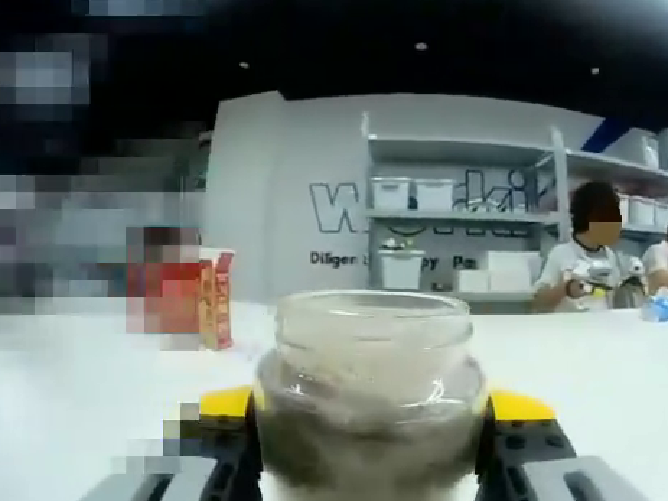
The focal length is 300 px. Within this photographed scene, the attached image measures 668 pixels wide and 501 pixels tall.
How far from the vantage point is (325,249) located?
274.1 centimetres

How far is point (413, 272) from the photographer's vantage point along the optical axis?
2.02m

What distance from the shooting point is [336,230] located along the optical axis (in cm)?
271.9

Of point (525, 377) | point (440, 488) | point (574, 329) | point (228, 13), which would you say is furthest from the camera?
point (228, 13)

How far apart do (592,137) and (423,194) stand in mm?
2122

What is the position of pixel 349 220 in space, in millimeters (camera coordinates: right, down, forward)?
(139, -267, 2694)

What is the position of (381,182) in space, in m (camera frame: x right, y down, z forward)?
(0.330, -0.478, 2.093)

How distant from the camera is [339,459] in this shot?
0.226ft

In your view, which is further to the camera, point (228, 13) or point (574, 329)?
point (228, 13)

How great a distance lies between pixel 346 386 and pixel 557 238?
112.82 inches

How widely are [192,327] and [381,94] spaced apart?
108.89 inches

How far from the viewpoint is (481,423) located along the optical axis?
0.257 feet

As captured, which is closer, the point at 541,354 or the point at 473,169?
the point at 541,354

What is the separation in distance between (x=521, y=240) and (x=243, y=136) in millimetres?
2775

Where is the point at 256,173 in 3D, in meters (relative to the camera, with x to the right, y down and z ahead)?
(-0.737, -0.706, 2.729)

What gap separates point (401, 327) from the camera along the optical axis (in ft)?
0.25

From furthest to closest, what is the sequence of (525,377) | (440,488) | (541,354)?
1. (541,354)
2. (525,377)
3. (440,488)

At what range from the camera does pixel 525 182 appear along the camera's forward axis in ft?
7.55

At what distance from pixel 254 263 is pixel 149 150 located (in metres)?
2.73

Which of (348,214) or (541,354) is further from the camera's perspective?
(348,214)

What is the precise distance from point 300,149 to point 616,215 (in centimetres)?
258.2

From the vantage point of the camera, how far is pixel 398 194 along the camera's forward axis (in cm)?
207.7

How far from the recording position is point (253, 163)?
8.969ft
